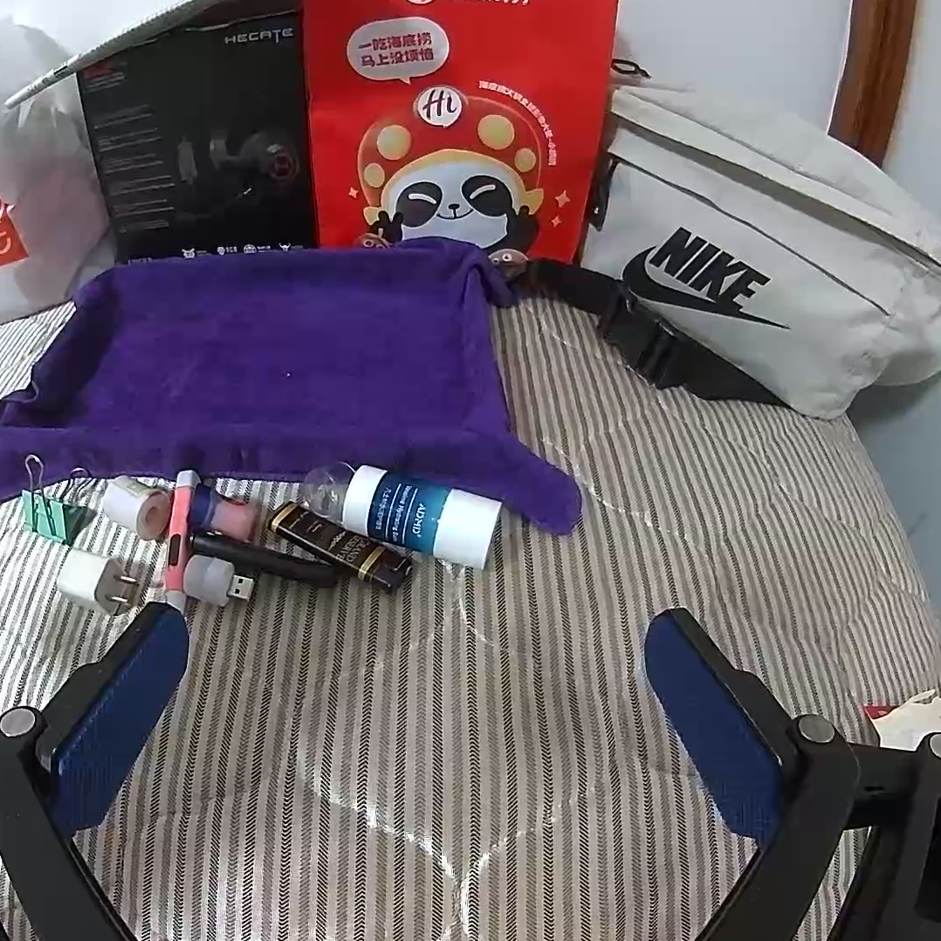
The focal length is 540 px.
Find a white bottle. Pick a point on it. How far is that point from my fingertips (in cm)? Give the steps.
Where the fingertips would meet: pixel (422, 601), depth ≈ 12.9 cm
White bottle: pixel (385, 505), depth ≈ 26.0 cm
Forward = object depth − fingertip depth = 26.0 − 12.9 = 13.1 cm
Right of the fingertips ≈ -1.7 cm
Down from the fingertips ≈ -1.1 cm
Total distance = √(forward² + right² + down²) = √(13.1² + (-1.7)² + (-1.1)²) = 13.3 cm
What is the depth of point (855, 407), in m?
0.370
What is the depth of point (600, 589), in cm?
26.4
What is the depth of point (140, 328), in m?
0.402
